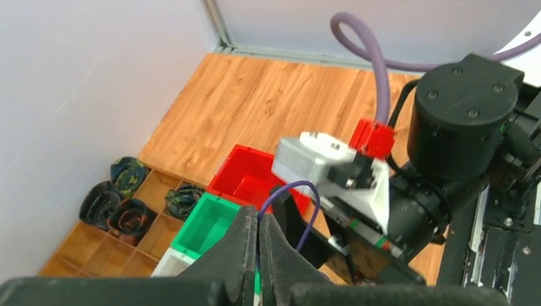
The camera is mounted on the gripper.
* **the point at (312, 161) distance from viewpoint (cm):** 21.2
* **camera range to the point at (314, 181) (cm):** 21.4
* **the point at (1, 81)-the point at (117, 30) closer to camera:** point at (1, 81)
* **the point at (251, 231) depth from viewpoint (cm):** 11.6
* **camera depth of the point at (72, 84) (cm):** 72.5
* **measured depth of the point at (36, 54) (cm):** 65.2
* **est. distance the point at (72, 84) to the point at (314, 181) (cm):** 67.4
